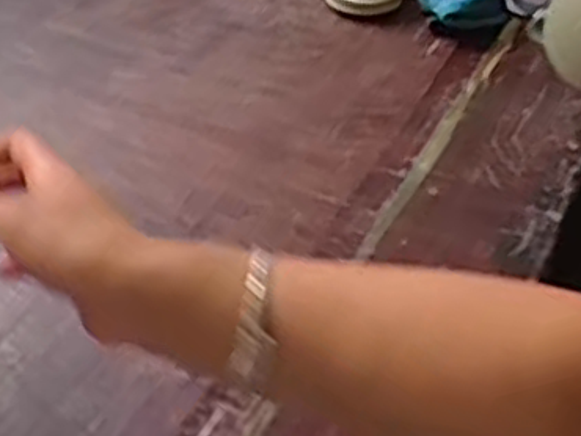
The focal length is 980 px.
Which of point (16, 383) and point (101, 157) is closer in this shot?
point (16, 383)

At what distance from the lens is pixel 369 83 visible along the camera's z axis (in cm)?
102.3

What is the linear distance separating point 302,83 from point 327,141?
0.105m

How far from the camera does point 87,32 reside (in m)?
1.081

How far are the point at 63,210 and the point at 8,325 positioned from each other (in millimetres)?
268

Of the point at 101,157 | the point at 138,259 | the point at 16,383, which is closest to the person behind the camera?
the point at 138,259

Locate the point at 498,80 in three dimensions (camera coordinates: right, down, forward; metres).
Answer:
(0.215, -0.144, 1.039)

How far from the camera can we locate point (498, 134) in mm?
959

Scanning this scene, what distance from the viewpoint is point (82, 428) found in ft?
2.076

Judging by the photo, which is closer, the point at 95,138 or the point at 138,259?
the point at 138,259

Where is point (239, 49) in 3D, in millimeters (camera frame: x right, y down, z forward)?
(-55, -183, 1055)

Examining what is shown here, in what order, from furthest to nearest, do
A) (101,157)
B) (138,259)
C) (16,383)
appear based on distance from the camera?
1. (101,157)
2. (16,383)
3. (138,259)

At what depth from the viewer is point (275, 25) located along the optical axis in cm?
109.6

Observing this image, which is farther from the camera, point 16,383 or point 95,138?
point 95,138

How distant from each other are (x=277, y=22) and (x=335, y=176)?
287 mm

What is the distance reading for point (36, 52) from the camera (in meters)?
1.014

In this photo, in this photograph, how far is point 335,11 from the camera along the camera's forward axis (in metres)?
1.139

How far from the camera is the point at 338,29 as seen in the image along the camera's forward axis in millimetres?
1099

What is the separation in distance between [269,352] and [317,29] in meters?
0.728

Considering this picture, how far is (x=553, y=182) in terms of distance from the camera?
89.0 cm

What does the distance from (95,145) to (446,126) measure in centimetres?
33.9

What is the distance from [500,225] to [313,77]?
0.931 feet

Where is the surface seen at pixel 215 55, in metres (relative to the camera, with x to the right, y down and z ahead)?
(-0.080, -0.174, 1.042)
